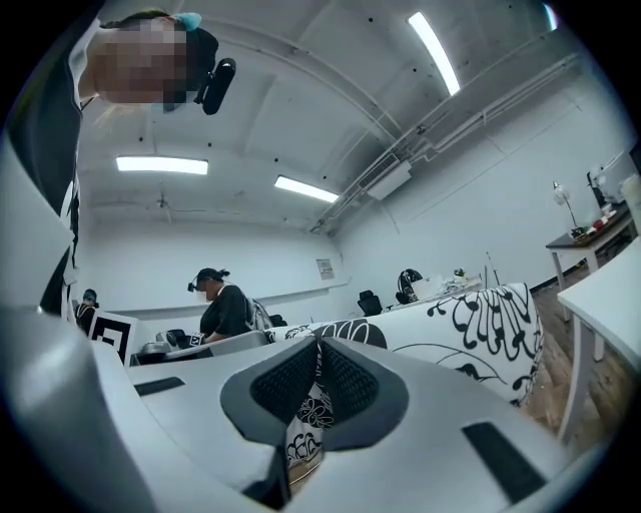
### Along the viewing direction, how far away is the spot at <313, 185>?
2.47 m

### Please determine how far apart the spot at <215, 249> and the spot at <435, 214> are.
4.33 m

### Tell me: the spot at <278, 260> or the spot at <198, 182>, which is nearer the camera?
the spot at <198, 182>

### distance camera the spot at <423, 189>
2.64 m

